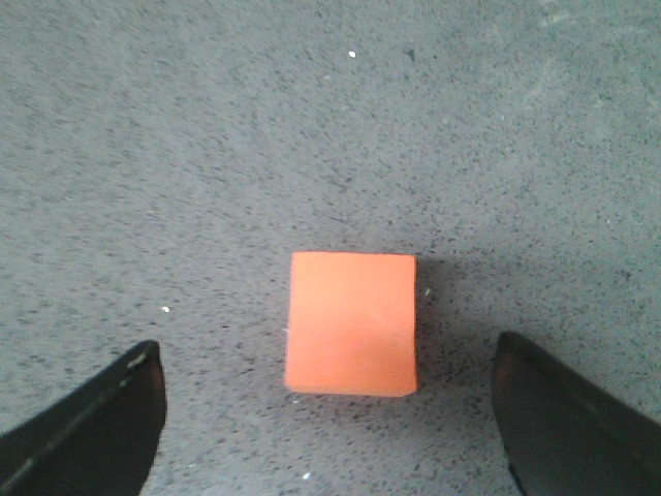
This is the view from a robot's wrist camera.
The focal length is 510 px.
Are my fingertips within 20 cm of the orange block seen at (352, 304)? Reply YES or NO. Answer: YES
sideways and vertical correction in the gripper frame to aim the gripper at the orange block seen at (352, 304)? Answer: 0.8 cm to the right, then 4.2 cm down
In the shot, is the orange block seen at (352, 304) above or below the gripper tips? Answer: above
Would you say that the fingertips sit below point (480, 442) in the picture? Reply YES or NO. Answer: NO
